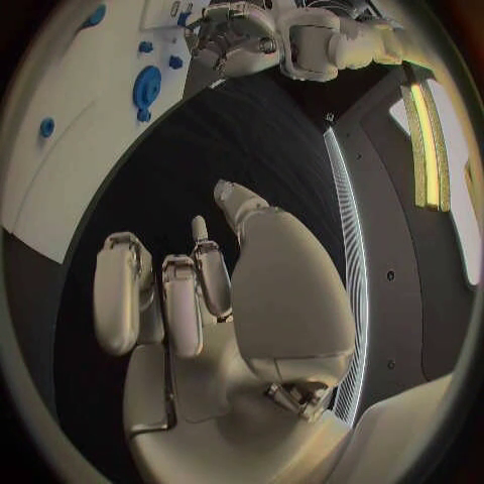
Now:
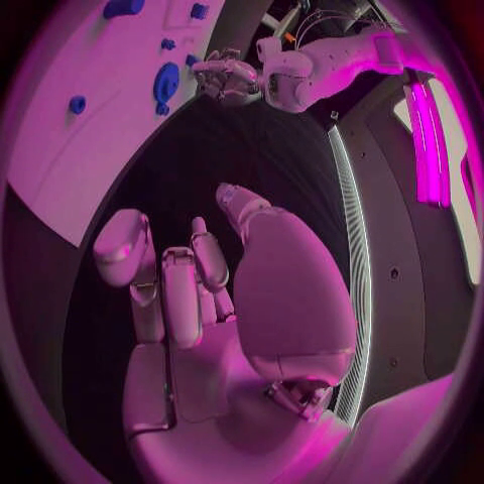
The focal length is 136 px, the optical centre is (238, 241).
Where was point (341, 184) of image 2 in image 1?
[336, 183]
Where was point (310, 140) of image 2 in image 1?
[304, 142]
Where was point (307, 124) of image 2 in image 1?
[301, 126]
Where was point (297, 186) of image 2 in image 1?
[292, 188]
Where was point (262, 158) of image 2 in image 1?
[255, 161]
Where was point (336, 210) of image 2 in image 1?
[331, 211]
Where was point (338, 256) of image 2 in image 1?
[335, 258]
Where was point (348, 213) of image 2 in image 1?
[343, 214]
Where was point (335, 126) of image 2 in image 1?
[330, 128]
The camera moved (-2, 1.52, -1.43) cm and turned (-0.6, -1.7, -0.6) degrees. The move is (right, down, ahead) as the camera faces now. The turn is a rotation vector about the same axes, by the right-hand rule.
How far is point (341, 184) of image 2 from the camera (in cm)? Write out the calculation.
Same point in image 1: (336, 183)
Lens distortion: too large to triangulate
Depth ≈ 154.7 cm
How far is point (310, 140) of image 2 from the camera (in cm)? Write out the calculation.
Same point in image 1: (304, 142)
Lens distortion: too large to triangulate
Depth ≈ 141.2 cm
